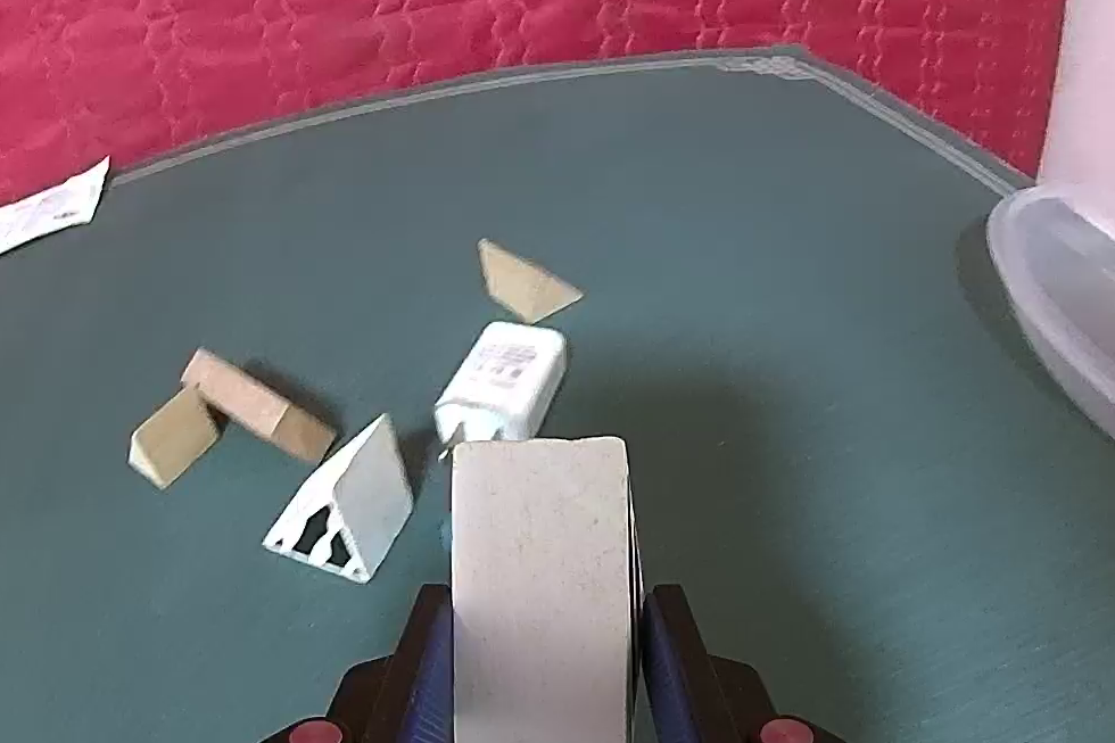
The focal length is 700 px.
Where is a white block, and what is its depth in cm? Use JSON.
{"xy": [538, 612], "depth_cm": 11.0}
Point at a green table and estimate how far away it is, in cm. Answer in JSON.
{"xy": [837, 533], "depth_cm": 19.5}
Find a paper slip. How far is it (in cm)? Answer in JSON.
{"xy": [34, 214], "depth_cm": 42.9}
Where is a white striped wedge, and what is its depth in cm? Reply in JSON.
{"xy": [347, 516], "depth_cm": 17.4}
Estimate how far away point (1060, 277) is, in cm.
28.1
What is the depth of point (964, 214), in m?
0.336
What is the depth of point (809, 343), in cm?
25.9
